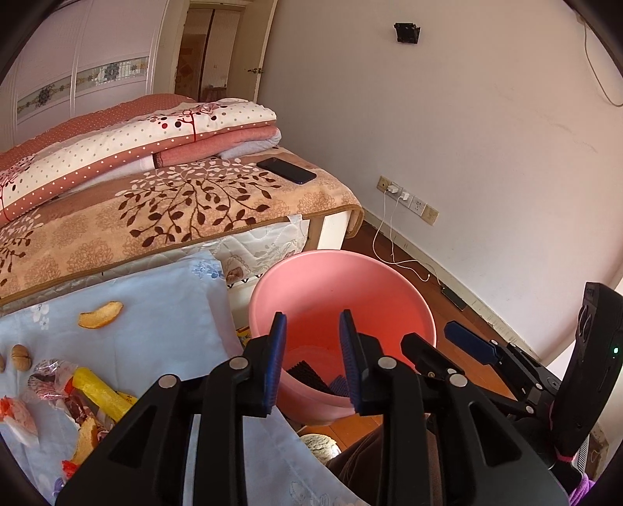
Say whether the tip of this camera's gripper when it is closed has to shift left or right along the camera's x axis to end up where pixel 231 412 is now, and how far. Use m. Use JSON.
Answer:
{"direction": "left", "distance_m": 0.023}

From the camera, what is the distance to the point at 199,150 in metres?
0.540

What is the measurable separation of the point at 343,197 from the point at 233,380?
0.551 meters

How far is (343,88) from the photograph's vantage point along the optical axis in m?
1.341

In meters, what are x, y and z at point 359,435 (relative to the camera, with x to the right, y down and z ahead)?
(0.138, 0.519, 0.547)

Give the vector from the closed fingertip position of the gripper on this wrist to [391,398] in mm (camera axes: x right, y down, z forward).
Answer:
(25, 9, -69)

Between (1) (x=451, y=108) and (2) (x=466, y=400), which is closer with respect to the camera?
(2) (x=466, y=400)

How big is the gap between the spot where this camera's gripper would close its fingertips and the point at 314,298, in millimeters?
253

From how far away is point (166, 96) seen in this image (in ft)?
3.381

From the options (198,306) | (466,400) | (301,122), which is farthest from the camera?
(301,122)

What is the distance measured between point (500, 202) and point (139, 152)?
4.519 feet

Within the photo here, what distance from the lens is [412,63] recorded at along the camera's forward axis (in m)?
0.916

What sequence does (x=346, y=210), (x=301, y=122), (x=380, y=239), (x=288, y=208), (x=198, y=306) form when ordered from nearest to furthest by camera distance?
(x=198, y=306) < (x=288, y=208) < (x=346, y=210) < (x=380, y=239) < (x=301, y=122)

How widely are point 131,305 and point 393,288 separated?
36.1 cm

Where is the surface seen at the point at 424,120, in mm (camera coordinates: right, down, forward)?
(595, -724, 1023)

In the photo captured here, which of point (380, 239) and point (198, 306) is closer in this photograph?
point (198, 306)

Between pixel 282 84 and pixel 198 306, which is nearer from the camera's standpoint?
pixel 198 306

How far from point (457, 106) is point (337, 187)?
91.2 centimetres

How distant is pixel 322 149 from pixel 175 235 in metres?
1.553

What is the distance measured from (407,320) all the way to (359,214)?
37.1cm

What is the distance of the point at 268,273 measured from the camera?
0.288 meters

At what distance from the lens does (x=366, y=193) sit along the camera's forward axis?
148.5cm

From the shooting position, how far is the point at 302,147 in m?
1.869

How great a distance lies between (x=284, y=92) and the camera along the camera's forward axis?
1.826 m

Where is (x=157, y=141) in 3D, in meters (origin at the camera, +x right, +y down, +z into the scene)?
(-0.370, -0.277, 0.437)

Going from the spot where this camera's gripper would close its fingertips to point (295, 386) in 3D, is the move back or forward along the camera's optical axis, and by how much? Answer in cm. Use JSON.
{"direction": "forward", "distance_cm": 5.7}

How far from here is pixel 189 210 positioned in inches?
15.88
